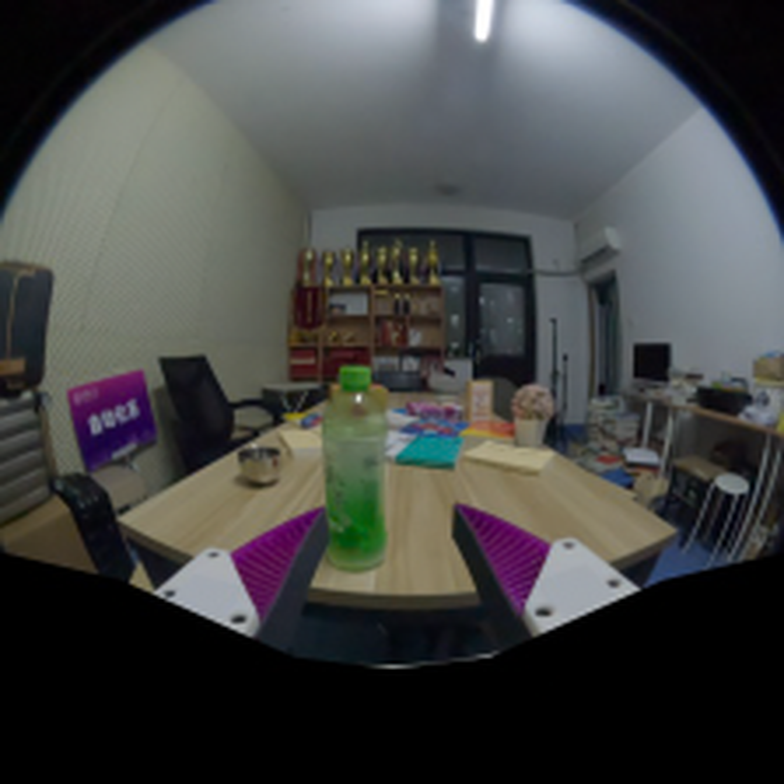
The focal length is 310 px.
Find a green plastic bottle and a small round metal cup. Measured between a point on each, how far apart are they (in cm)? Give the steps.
Green plastic bottle: at (355, 414), depth ≈ 27.3 cm
Small round metal cup: at (257, 463), depth ≈ 47.5 cm
Gap in the image plane ≈ 22.3 cm
Depth gap = 47.5 − 27.3 = 20.2 cm
Distance = √(gap in the image plane² + depth gap²) = √(22.3² + 20.2²) = 30.1 cm
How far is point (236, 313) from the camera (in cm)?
228.9
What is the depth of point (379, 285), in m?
3.459
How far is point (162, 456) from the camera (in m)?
1.463
